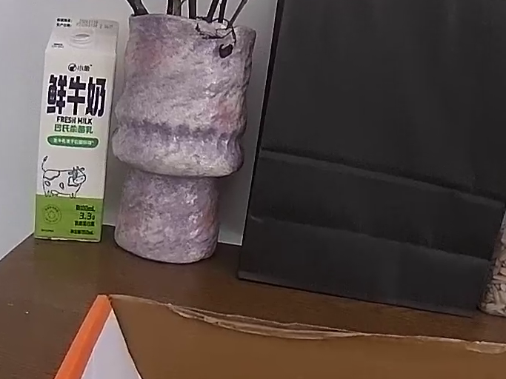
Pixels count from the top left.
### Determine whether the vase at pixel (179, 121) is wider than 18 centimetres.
no

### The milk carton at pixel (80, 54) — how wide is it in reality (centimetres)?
about 7 centimetres

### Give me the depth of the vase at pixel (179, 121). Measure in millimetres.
about 494 millimetres

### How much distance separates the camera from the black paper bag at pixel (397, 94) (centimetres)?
about 48 centimetres

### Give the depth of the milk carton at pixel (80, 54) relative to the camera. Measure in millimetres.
about 514 millimetres

